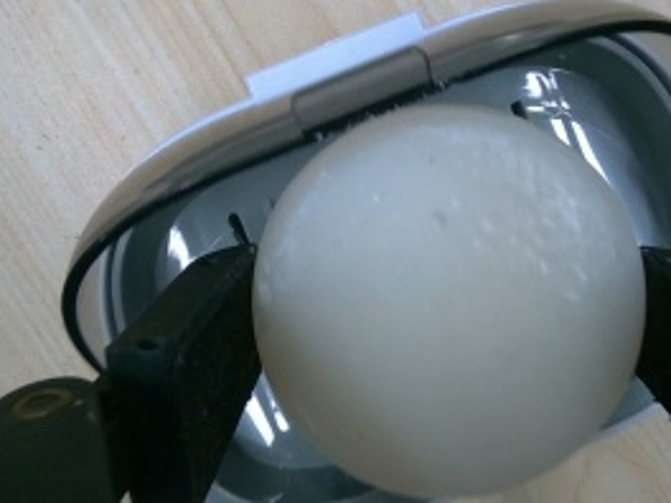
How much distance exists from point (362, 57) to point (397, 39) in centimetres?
1.1

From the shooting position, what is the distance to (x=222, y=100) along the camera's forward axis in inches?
6.07

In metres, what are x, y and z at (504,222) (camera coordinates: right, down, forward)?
(0.023, -0.004, 0.074)

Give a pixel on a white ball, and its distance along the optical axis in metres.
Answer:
(446, 306), 0.076 metres

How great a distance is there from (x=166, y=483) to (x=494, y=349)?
46 millimetres

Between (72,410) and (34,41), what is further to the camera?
(34,41)

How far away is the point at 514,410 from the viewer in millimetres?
77

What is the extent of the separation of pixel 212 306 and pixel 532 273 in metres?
0.044

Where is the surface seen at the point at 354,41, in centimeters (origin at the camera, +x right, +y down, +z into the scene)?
(0.5, -5.6, 14.8)

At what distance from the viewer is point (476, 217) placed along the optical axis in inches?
2.94

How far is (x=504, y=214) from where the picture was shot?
7.4cm

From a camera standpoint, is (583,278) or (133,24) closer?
(583,278)

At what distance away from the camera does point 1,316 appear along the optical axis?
163 mm

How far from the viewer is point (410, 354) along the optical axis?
0.077 meters

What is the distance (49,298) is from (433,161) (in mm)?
128

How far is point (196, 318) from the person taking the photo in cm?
7.3

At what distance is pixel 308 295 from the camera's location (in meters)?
0.081
